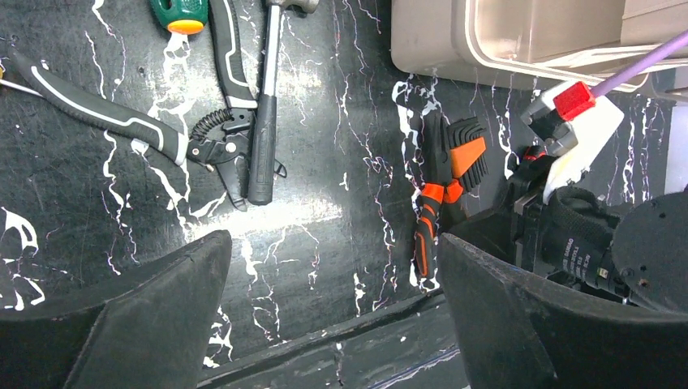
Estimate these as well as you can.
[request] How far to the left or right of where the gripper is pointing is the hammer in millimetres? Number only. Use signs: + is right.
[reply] -54
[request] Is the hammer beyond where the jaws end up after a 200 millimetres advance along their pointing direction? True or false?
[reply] false
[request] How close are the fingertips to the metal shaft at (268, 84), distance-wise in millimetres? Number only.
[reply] 154
